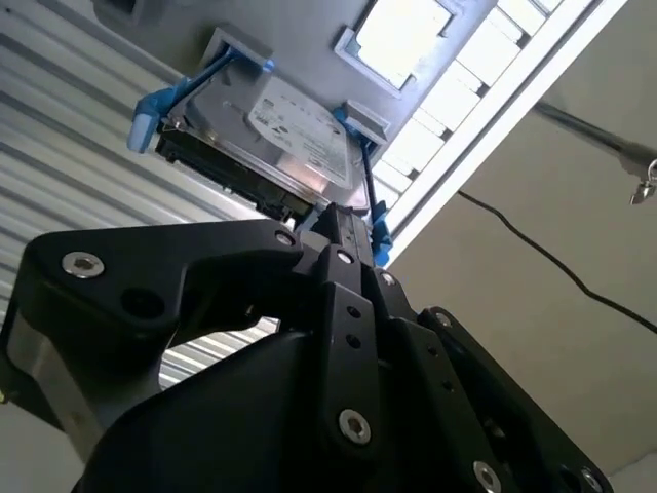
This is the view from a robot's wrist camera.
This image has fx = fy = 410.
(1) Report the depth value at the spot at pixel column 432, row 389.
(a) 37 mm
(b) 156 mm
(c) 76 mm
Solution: (c)
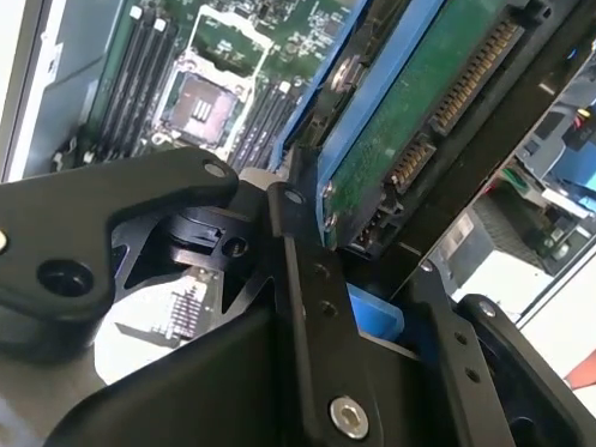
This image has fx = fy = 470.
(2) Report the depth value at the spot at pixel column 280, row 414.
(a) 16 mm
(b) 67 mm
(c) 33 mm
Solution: (b)
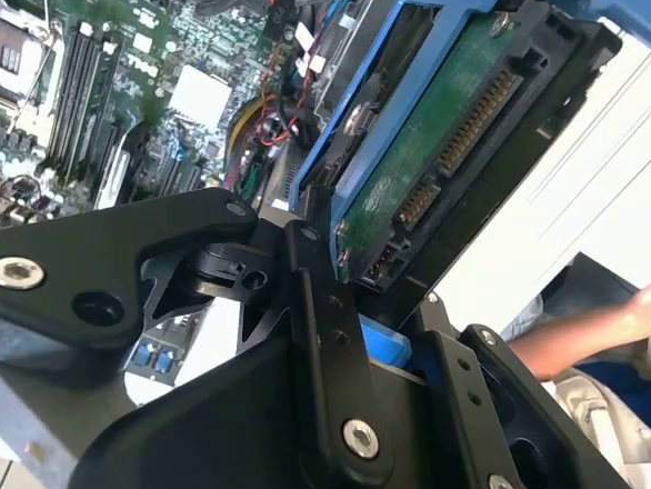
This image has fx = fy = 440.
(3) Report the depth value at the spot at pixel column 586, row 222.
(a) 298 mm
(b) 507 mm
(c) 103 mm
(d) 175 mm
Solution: (b)
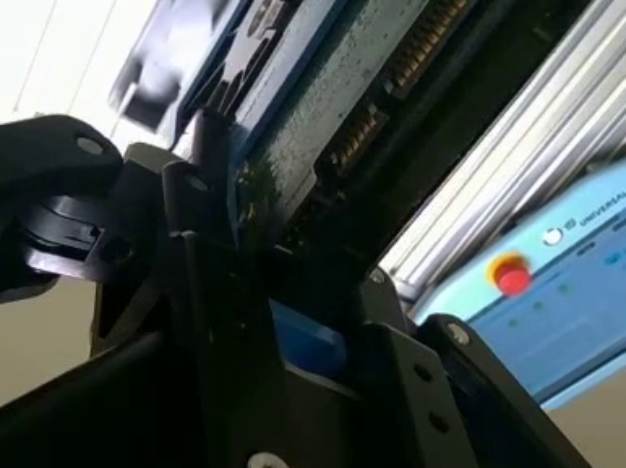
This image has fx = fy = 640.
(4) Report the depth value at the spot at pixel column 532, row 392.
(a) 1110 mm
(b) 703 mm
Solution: (b)
